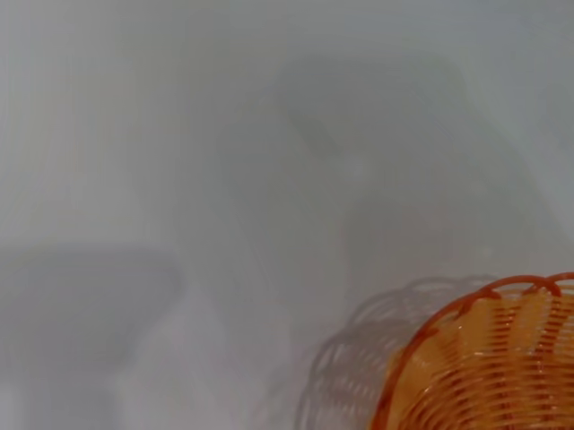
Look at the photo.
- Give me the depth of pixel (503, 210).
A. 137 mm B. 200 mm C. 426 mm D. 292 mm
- D
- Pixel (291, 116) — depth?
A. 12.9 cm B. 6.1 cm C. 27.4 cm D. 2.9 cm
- C
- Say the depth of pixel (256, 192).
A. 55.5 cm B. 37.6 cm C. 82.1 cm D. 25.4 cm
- D
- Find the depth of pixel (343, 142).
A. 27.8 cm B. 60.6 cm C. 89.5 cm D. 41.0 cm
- A
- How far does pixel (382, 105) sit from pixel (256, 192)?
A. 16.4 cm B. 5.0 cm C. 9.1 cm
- C
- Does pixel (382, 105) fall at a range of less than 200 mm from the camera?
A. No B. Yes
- A
